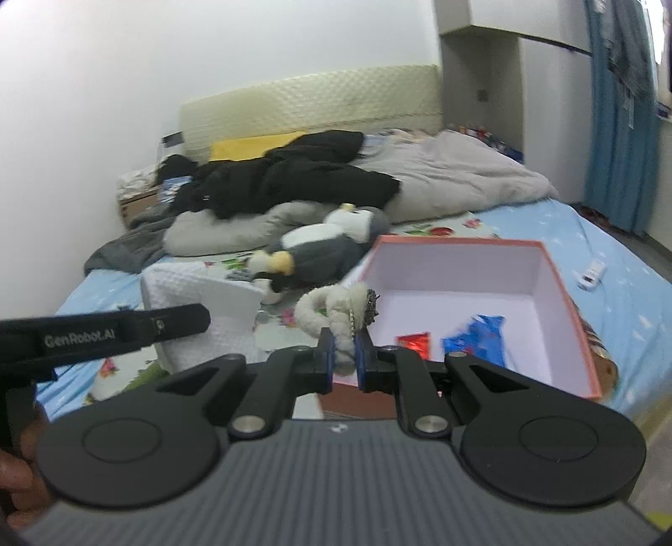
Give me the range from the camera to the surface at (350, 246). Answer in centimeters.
65.8 cm.
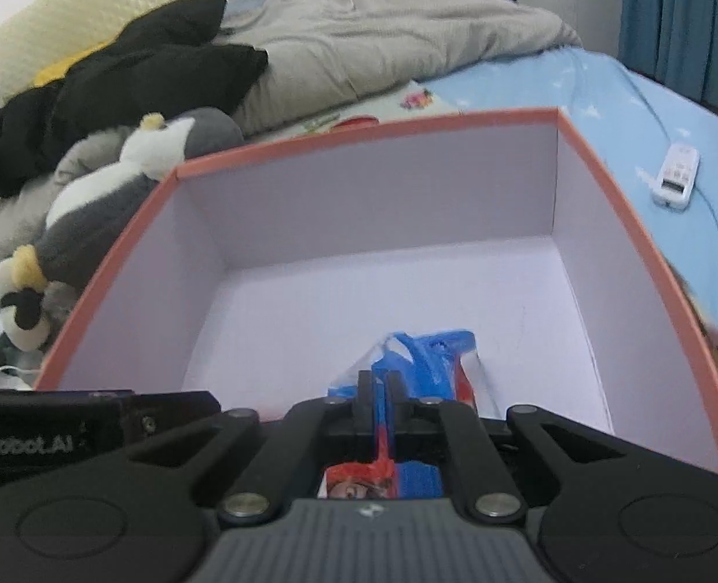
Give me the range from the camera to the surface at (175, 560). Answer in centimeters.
4.7 cm.
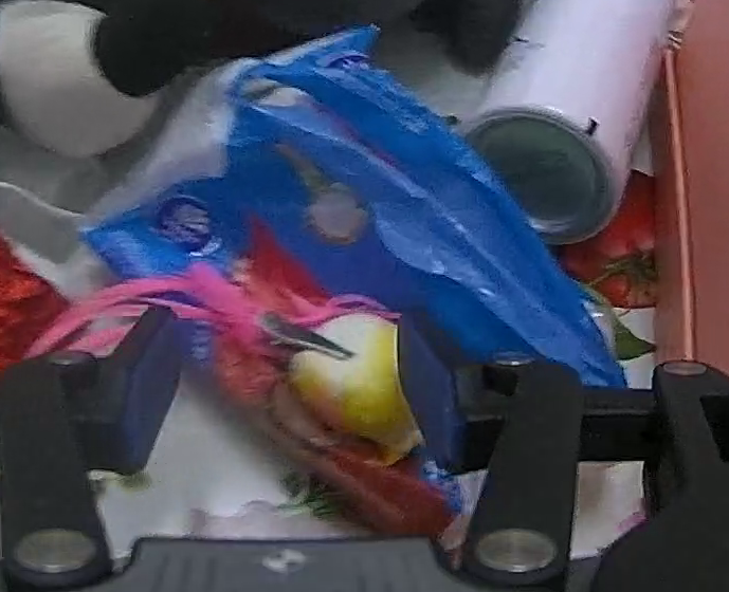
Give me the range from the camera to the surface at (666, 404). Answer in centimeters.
9.5 cm.
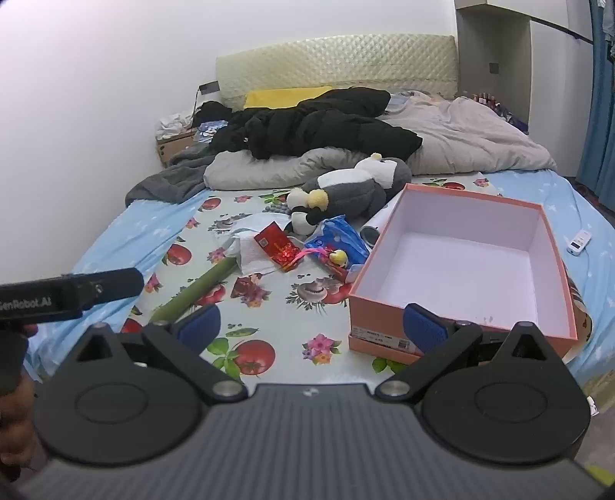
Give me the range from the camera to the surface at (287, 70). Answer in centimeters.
179.9 cm.
